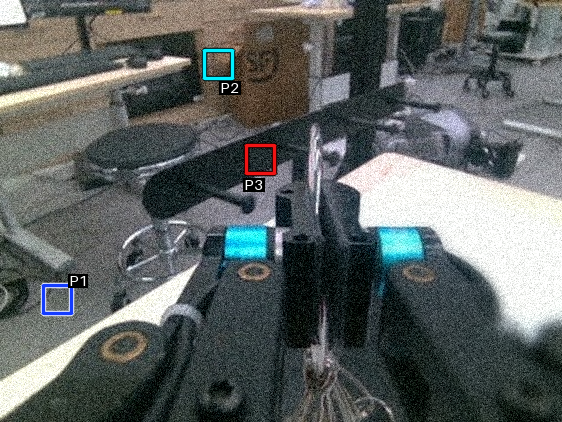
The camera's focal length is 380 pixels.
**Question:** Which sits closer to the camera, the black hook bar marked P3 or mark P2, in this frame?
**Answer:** The black hook bar marked P3

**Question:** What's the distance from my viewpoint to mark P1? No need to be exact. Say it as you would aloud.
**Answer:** One hundred twenty-seven centimetres

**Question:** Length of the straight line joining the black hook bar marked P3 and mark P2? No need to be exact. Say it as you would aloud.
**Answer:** Two hundred fifty-two centimetres

